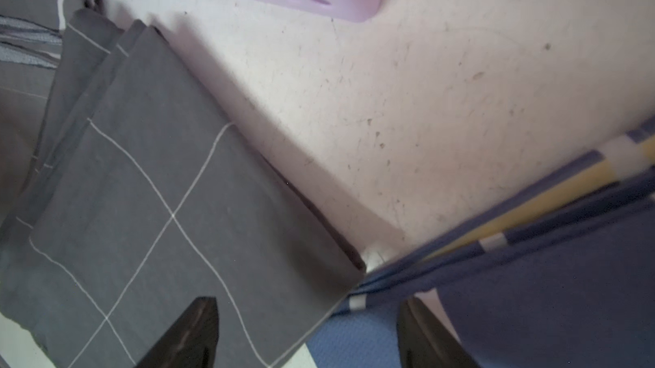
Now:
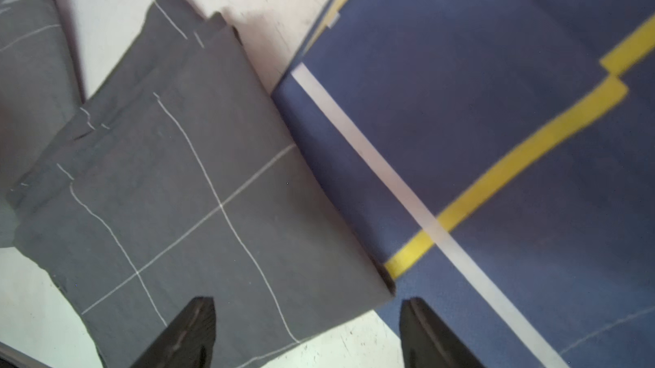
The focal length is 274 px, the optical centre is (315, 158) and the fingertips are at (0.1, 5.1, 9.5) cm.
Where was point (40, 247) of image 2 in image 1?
[17, 306]
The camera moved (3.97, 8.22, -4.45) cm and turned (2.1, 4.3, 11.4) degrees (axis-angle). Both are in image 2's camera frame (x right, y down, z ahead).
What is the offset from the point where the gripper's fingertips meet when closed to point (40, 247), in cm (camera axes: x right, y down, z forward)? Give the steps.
Same point in image 1: (17, 306)
Lens distortion: small
Corrected for the turn = (17, 306) rotated by (-2.1, -4.3, -11.4) degrees = (1, 398)
Disparity in y = 398 - 247 = 151 px
Pixels from centre = 398 - 158 = 240 px
Depth = (focal length × move down - pixels from centre × move ahead) / disparity = (274 × 8.22 - 240 × (-4.45)) / 151 = (2252.28 - (-1068)) / 151 = 3320.28 / 151 = 22.0 cm
Right of the camera ≈ -22.2 cm
Down from the camera ≈ 6.7 cm
From the fingertips = (right, down, depth) - fingertips = (-22.2, 6.7, 22.0) - (0.1, 5.1, 9.5) = (-22.3, 1.6, 12.5) cm
Between the fingers? no
